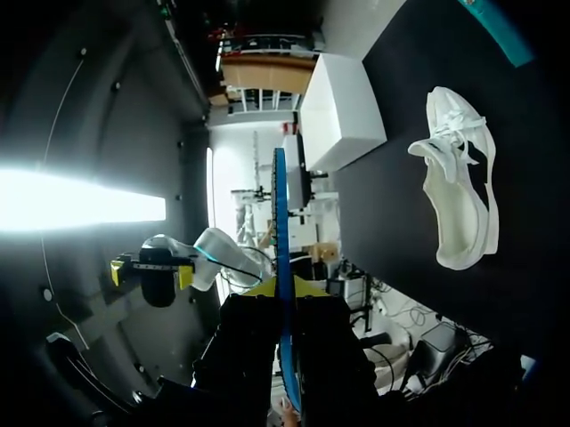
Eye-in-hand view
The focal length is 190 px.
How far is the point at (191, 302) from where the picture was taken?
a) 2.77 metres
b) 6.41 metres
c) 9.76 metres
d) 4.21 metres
d) 4.21 metres
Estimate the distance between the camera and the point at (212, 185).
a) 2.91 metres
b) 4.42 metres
b) 4.42 metres
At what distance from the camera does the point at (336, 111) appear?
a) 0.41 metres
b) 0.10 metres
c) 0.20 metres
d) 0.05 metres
a) 0.41 metres
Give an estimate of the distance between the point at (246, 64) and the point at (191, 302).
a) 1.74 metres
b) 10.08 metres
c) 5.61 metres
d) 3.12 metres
c) 5.61 metres
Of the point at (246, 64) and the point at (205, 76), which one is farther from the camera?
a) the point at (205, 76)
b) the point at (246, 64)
a) the point at (205, 76)
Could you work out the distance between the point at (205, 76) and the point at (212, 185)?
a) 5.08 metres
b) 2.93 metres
b) 2.93 metres
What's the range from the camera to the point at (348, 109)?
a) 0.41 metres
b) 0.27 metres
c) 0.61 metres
a) 0.41 metres
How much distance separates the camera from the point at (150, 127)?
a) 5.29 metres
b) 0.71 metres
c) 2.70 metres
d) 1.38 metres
c) 2.70 metres
